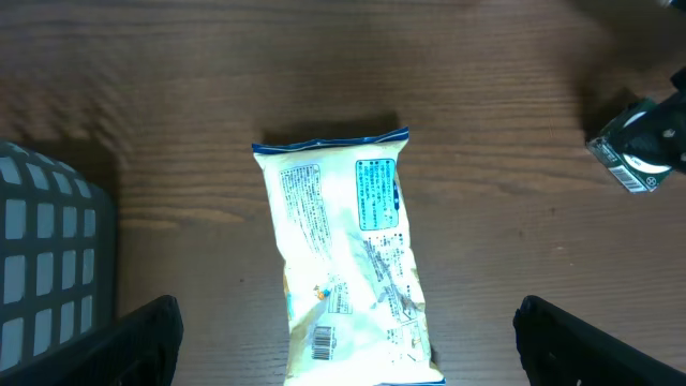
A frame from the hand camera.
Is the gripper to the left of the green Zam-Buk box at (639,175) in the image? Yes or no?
yes
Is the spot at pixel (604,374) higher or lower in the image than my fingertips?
In the image, the spot at pixel (604,374) appears lower than the fingertips.
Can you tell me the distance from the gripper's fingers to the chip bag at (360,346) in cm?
Looks like 19.2 cm.
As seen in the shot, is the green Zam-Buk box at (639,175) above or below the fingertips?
In the shot, the green Zam-Buk box at (639,175) is above the fingertips.
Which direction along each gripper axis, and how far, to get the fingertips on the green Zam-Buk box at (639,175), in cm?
Shift 25.8 cm right, 4.6 cm down and 20.8 cm forward.
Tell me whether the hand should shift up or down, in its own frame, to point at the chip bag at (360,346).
In the end effector's frame, the vertical direction toward the chip bag at (360,346) is down.
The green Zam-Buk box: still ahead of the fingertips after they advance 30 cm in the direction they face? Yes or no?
no
